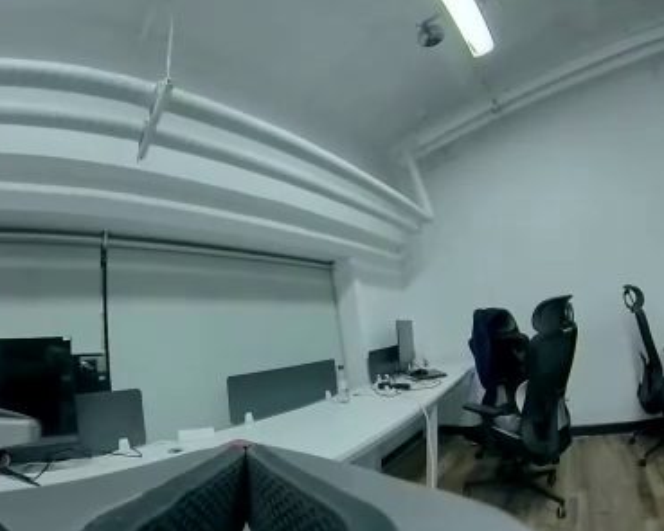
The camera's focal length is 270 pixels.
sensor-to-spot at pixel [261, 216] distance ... 1.76 meters
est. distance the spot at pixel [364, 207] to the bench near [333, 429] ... 1.49 meters
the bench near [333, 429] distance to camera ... 1.03 meters
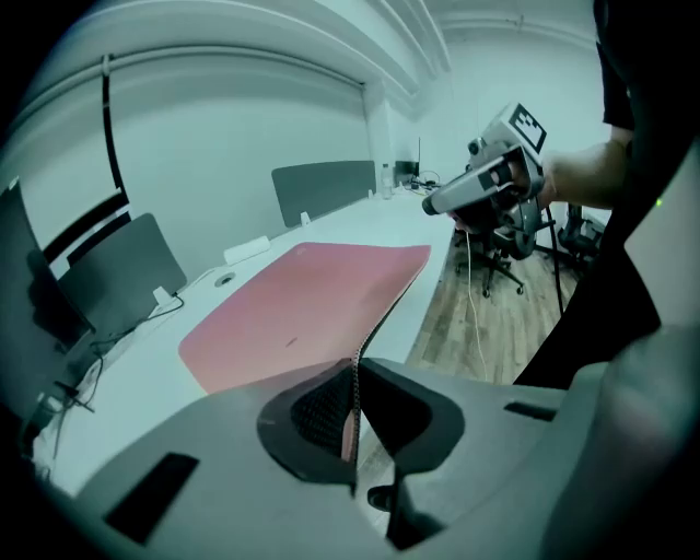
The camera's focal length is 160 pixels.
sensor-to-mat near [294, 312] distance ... 0.27 meters
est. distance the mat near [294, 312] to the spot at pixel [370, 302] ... 0.13 meters
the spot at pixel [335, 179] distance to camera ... 0.78 meters
